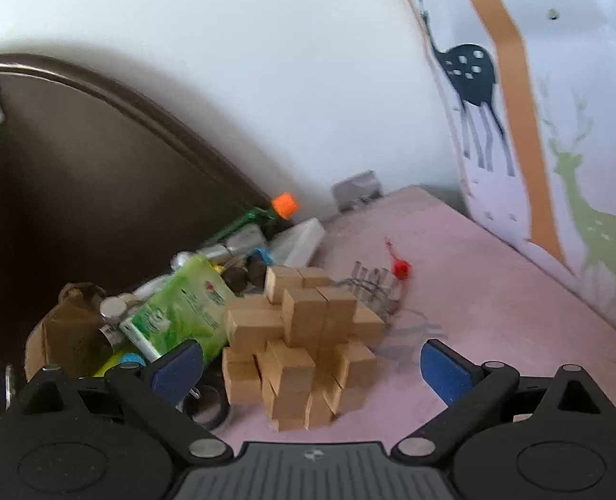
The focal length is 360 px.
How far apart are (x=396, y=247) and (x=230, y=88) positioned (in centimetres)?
23.3

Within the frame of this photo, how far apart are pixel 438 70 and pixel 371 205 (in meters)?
0.189

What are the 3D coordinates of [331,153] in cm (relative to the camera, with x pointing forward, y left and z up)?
(38.5, -2.6, 10.7)

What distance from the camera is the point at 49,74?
0.269 meters

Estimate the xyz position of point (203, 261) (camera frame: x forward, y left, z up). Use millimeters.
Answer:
(220, 66, -7)

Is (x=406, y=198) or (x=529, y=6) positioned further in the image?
(x=406, y=198)

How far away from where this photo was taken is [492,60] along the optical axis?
148mm

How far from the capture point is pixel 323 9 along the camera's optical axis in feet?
1.033

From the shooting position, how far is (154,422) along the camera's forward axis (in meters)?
0.065

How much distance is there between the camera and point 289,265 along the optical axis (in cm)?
27.9

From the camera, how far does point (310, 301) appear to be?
0.142 m

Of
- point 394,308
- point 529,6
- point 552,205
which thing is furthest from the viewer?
point 394,308

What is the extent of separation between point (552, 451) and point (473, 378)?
0.141 ft

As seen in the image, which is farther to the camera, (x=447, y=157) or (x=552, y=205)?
(x=447, y=157)

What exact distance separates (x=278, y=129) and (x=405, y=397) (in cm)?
29.9

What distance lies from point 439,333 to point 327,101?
273 millimetres

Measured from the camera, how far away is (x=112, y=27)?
0.290 m

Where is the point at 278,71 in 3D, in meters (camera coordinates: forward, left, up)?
(0.341, 0.031, 0.188)

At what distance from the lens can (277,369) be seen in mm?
135

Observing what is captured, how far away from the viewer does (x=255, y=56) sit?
0.331 meters

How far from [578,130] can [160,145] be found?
1.126ft

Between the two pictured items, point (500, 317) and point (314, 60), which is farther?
point (314, 60)

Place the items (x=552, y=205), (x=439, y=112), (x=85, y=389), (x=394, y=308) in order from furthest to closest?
(x=439, y=112) > (x=394, y=308) > (x=552, y=205) > (x=85, y=389)
